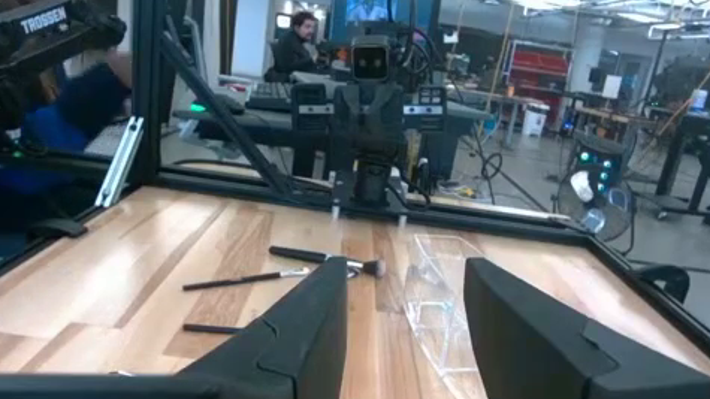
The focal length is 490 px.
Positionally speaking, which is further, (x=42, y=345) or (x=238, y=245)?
(x=238, y=245)

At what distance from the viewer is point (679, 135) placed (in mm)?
4165

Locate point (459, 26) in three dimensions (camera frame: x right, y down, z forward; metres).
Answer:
(0.969, -1.608, 4.450)

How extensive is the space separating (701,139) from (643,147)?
457 mm

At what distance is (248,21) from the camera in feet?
15.326

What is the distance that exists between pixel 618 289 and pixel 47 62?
853 millimetres

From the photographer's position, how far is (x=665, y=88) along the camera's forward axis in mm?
4241

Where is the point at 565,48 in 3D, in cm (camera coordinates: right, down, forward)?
(196.4, -140.8, 445.7)

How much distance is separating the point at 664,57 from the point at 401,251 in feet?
15.713

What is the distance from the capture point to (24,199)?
0.718m

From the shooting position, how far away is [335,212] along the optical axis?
0.762 meters

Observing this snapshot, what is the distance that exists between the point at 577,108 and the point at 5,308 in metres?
4.775

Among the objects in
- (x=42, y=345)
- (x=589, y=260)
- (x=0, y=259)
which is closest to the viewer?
(x=42, y=345)

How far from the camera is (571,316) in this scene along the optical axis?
7.5cm

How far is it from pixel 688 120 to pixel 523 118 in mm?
1358

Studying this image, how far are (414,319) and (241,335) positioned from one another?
0.451 metres

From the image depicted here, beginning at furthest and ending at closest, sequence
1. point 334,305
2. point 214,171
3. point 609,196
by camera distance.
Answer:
point 609,196, point 214,171, point 334,305

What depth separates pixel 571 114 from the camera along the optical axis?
447.9cm

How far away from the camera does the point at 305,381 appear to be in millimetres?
63

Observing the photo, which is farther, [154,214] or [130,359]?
[154,214]

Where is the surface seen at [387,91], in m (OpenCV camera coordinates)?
(0.038, -0.125, 0.561)

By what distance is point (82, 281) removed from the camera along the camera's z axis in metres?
0.475

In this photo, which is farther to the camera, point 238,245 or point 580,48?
point 580,48
